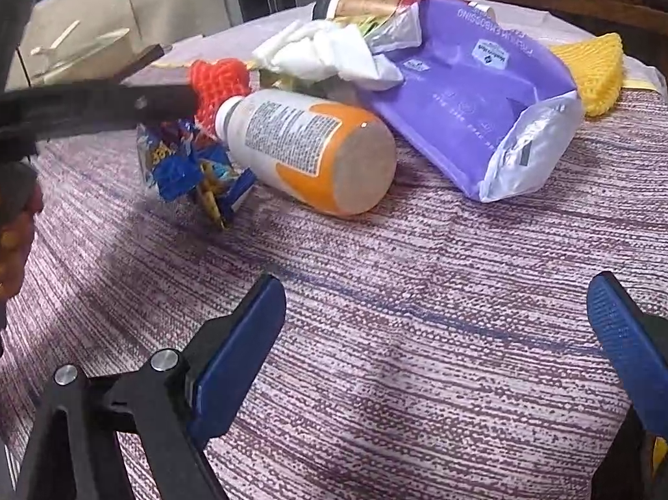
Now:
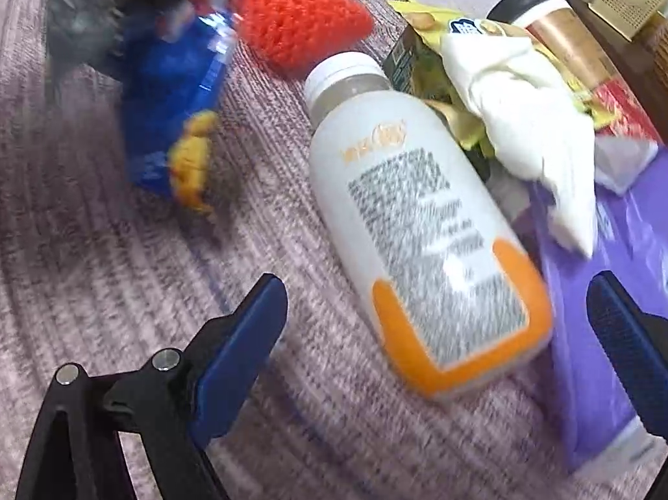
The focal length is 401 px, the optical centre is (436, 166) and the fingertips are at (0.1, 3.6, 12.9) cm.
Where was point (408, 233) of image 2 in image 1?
[271, 135]
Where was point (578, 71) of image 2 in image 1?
[377, 11]
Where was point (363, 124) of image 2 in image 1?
[237, 115]
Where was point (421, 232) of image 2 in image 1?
[275, 129]
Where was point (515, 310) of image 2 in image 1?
[330, 122]
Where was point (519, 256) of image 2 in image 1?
[333, 105]
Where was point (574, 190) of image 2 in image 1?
[342, 59]
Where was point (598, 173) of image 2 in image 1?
[390, 46]
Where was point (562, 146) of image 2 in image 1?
[327, 46]
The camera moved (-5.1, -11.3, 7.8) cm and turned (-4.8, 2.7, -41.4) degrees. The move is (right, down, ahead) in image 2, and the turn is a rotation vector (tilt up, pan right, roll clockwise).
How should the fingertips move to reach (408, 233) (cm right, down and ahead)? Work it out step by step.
Match in image 1: (271, 135)
Lens distortion: small
Without the rotation = (271, 135) rotated by (4.8, -2.7, 41.4) degrees = (323, -10)
Disparity in y = -10 - 233 = -243 px
Pixels from centre = -10 - 166 = -176 px
Depth = (focal length * move down - pixels from centre * move ahead) / disparity = (401 * (-11.3) - (-176) * 7.8) / (-243) = (-4531.3 - (-1372.8)) / (-243) = -3158.5 / (-243) = 13.0 cm
Right of the camera = (x - centre x) * depth / focal length = (408 - 436) * 13.0 / 401 = -0.9 cm
Down from the camera = (y - centre y) * depth / focal length = (233 - 166) * 13.0 / 401 = 2.2 cm
Offset = (right, down, depth) - fingertips = (-0.9, 2.2, 13.0) - (0.1, 3.6, 12.9) = (-1.0, -1.4, 0.1) cm
Between the fingers? maybe
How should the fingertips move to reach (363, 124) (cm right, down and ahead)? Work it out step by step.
Match in image 1: (237, 115)
Lens distortion: too large to triangulate
Depth: about 14.1 cm
Right of the camera = (x - centre x) * depth / focal length = (363 - 436) * 14.1 / 401 = -2.6 cm
Down from the camera = (y - centre y) * depth / focal length = (124 - 166) * 14.1 / 401 = -1.5 cm
Offset = (right, down, depth) - fingertips = (-2.6, -1.5, 14.1) - (0.1, 3.6, 12.9) = (-2.7, -5.1, 1.2) cm
Between the fingers? no
